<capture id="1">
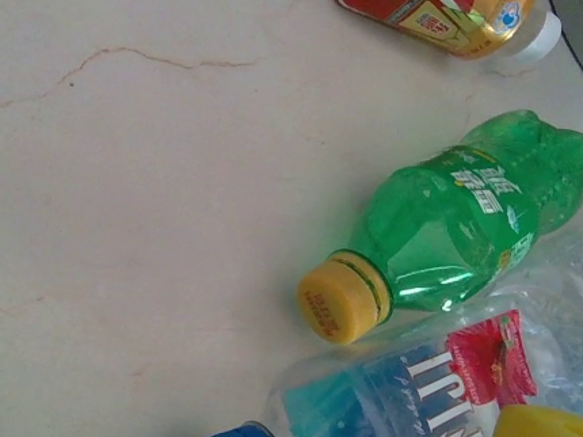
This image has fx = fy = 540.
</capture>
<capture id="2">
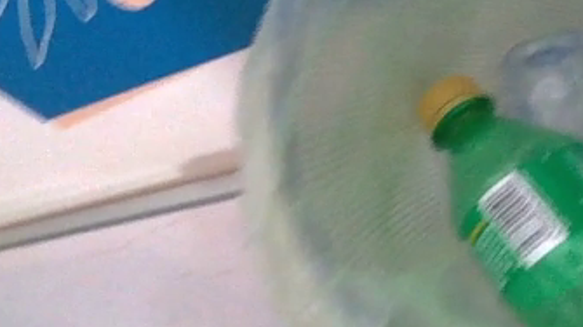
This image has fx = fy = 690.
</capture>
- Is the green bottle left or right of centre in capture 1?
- right
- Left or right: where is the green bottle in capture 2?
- right
